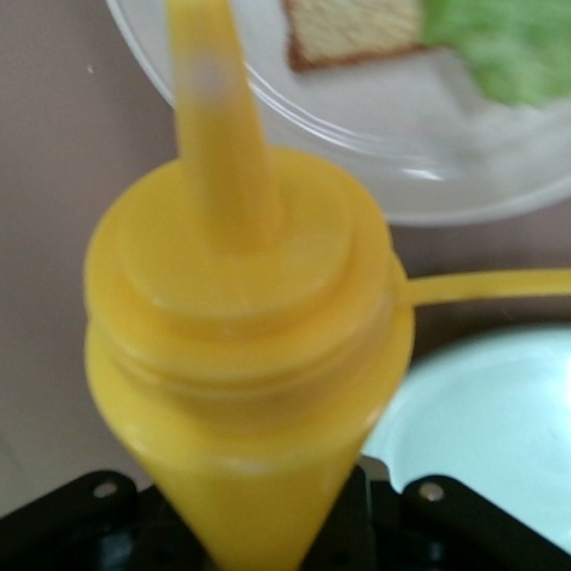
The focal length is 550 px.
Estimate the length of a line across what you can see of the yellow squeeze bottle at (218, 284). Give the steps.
Actual size ~ 5.4 cm
Opposite edges: (88, 376), (360, 185)
Size in the image = sqrt((360 - 88)**2 + (376 - 185)**2) = 332 px
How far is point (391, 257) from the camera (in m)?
0.099
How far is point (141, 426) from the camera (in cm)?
8.0
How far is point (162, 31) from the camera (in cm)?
18.1
